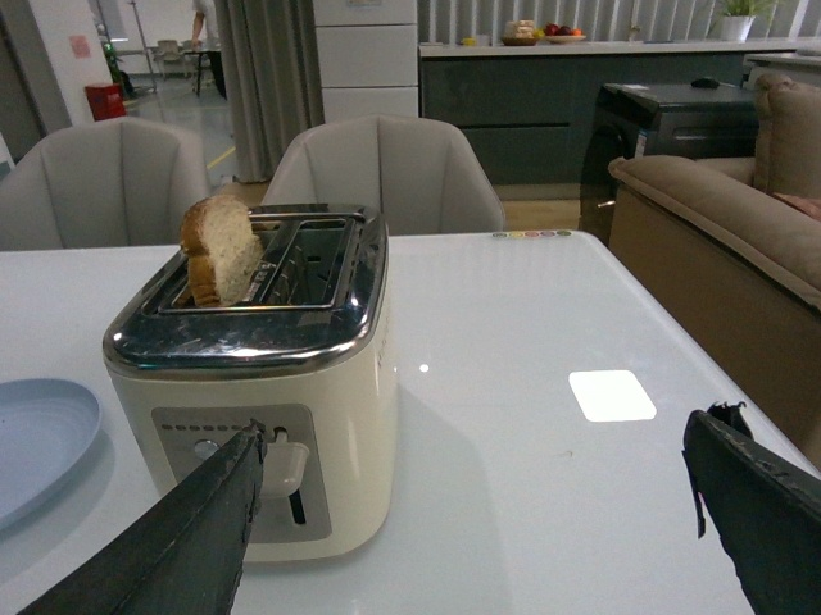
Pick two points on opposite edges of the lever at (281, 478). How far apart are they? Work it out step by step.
Physical span ≈ 2.9 cm
Endpoints: (277, 498), (289, 443)
Span in pixels = √((289 − 277)² + (498 − 443)²) = 56 px
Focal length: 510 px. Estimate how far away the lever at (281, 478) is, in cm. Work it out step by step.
Depth = focal length × physical span ÷ span in pixels = 510 × 2.9 ÷ 56 = 26.4 cm
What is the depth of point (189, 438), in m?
0.27
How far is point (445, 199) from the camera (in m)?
1.02
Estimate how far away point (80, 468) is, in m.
0.44
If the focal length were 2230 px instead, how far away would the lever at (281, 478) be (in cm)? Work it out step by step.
Depth = focal length × physical span ÷ span in pixels = 2230 × 2.9 ÷ 56 = 115.5 cm
